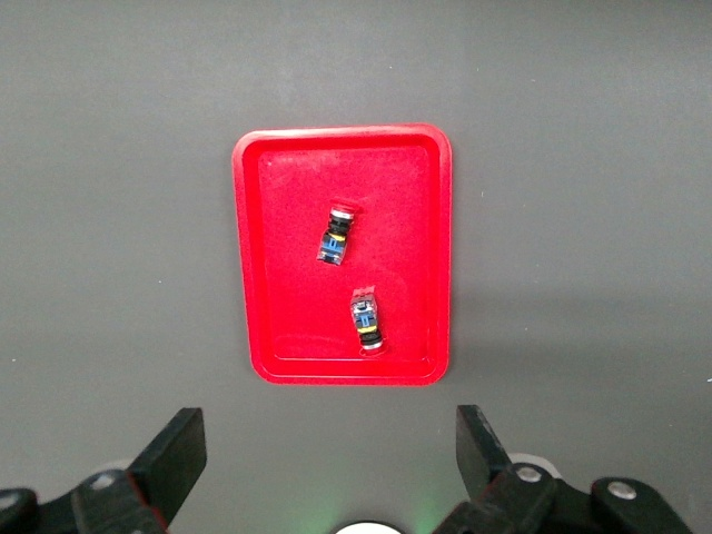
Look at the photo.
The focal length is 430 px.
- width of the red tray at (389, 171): 10.6 in.
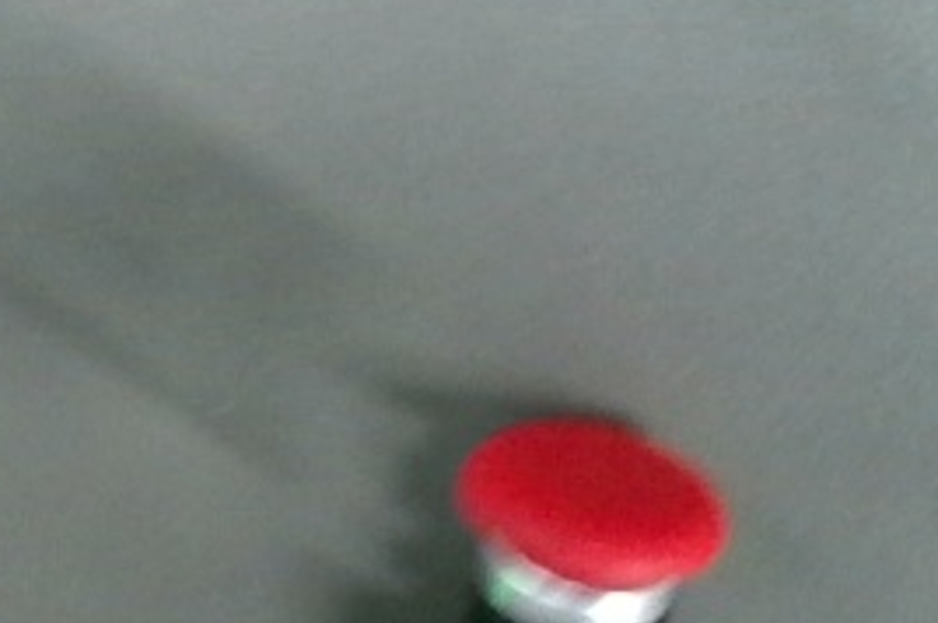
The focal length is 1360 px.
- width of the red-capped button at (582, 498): 1.5 in.
